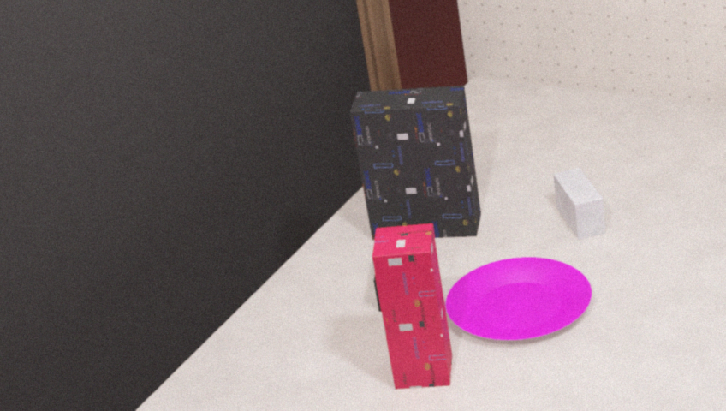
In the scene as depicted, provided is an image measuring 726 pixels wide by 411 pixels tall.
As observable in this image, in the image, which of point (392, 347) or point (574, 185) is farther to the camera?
point (574, 185)

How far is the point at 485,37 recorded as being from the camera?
2.74 metres

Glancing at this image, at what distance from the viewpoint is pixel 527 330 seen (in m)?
2.11

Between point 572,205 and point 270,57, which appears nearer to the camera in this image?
point 572,205

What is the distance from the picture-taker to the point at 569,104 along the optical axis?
104.46 inches

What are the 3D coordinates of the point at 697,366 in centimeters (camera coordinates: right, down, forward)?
(41.8, 20.1, 199.9)

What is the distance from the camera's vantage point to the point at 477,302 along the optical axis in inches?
85.96

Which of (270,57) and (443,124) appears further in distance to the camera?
(270,57)

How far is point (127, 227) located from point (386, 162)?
0.41 m

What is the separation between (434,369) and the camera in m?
2.03

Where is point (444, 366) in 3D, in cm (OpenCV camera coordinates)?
(10.4, 20.3, 202.4)

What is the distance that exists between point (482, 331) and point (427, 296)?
0.17 meters

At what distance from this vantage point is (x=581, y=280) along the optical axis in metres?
2.17

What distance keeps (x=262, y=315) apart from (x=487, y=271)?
12.66 inches

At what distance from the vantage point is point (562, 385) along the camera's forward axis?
200.6 cm

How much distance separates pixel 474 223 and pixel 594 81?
1.545ft

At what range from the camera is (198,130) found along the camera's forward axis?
2514mm

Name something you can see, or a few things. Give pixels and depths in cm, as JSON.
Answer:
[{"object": "box", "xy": [580, 204], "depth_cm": 226.1}]
